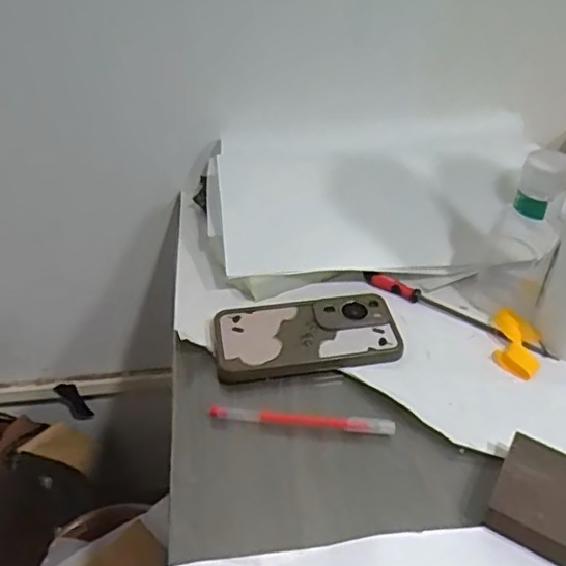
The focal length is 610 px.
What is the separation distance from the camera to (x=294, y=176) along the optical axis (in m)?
0.688

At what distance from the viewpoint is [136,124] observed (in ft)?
1.680

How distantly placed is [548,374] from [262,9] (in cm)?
37.7

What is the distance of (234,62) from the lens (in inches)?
18.95

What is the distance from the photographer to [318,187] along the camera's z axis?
70.8 centimetres

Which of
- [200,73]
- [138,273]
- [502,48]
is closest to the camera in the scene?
[200,73]

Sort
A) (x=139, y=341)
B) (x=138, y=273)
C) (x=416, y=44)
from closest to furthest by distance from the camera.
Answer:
(x=416, y=44), (x=138, y=273), (x=139, y=341)

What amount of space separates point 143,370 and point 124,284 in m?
0.203

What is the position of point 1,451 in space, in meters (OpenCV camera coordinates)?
(-0.374, 0.223, 0.845)

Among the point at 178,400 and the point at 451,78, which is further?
the point at 451,78

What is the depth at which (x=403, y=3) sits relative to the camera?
530 millimetres

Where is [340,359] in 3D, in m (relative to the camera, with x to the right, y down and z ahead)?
(0.050, 0.065, 0.531)

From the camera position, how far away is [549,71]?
707 millimetres

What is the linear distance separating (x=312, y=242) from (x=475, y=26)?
307mm

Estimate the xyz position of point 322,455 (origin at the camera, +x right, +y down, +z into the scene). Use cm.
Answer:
(3.1, 13.1, 47.2)

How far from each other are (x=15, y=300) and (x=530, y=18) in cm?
69.3

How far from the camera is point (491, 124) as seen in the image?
721 mm

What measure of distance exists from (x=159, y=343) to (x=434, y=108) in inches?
20.15

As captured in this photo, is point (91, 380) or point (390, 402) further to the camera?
point (91, 380)

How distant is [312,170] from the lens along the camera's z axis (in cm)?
68.7

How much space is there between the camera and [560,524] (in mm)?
400

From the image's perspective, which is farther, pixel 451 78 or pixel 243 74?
pixel 451 78

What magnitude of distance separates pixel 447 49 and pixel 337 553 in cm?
49.2
